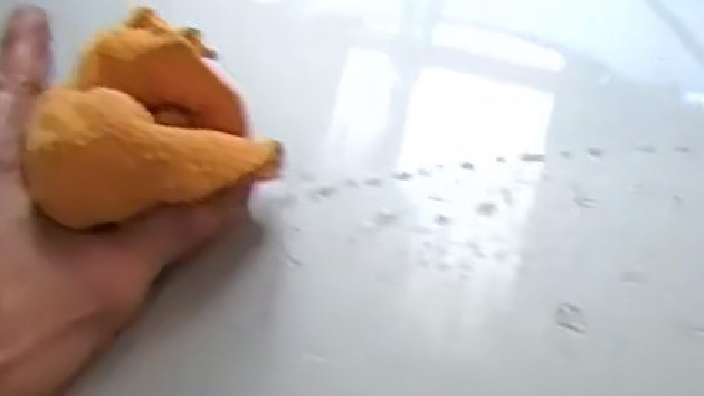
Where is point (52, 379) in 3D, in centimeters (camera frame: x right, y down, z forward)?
(-8.9, 5.4, 33.5)

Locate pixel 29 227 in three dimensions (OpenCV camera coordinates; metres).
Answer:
(-0.097, 0.009, 0.343)

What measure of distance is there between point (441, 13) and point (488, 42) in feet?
0.27

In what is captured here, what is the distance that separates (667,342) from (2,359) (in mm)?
202

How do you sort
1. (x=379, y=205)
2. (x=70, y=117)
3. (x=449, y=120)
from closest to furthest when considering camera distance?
(x=70, y=117) → (x=379, y=205) → (x=449, y=120)

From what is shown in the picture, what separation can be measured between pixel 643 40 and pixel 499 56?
209mm

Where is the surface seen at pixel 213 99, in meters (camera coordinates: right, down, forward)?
(-0.046, -0.033, 0.374)

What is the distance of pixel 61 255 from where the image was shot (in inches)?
13.50

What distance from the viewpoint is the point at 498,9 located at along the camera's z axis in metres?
1.64

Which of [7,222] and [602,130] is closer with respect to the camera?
[7,222]

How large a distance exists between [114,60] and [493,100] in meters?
1.28

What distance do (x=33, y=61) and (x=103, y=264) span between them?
0.10m

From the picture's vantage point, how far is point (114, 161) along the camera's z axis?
1.093 ft

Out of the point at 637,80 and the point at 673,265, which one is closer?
the point at 673,265

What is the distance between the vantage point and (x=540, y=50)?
5.318ft

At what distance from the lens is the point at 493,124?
1.59m

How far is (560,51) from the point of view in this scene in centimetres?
160.1

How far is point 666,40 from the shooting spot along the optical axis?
61.28 inches

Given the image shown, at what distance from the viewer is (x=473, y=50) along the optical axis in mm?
1630

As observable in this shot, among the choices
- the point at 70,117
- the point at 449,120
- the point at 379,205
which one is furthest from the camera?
the point at 449,120

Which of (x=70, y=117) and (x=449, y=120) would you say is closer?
(x=70, y=117)

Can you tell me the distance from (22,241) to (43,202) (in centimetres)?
1.3

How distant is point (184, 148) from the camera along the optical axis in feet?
1.11
